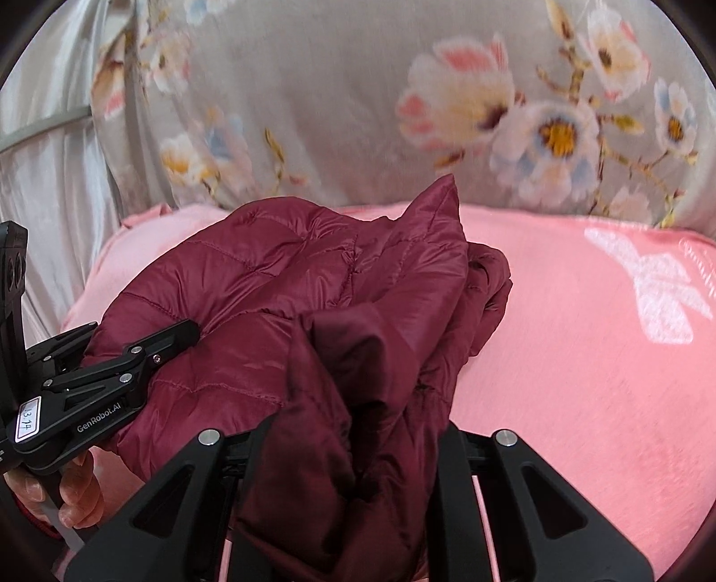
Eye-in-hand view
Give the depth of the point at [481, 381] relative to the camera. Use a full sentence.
From the lens, the point at [481, 381] is about 18.8 cm away.
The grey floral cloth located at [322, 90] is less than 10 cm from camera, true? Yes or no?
No.
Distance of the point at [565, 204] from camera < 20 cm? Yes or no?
No.
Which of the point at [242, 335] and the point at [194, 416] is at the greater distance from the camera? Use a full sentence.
Given the point at [242, 335] and the point at [194, 416], the farther one from the lens is the point at [242, 335].
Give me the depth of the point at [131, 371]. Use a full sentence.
In camera coordinates, the point at [131, 371] has a depth of 9.6 cm.
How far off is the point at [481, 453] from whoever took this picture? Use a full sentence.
The point at [481, 453] sits 7.0 cm from the camera.
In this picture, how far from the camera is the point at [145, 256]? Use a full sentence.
The z-distance from the camera to the point at [145, 256] is 37.3 cm.
